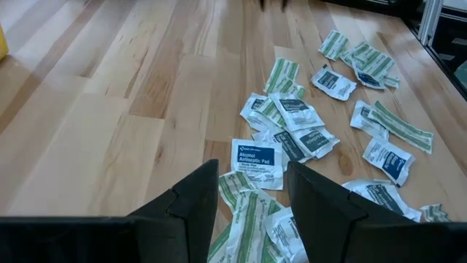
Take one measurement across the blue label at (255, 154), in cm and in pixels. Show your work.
Real size: about 3.6 cm
Edges: (238, 153), (273, 157)
Size in the image = sqrt((273 - 238)^2 + (157 - 153)^2) = 35 px
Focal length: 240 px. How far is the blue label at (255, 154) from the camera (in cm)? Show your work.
Distance = focal length * real size / size in the image = 240 * 3.6 / 35 = 24.7 cm
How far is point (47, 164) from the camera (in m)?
0.199
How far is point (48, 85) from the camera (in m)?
0.247
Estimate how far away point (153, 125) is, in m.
0.242
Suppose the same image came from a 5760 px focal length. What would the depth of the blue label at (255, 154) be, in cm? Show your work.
Distance = focal length * real size / size in the image = 5760 * 3.6 / 35 = 592.5 cm
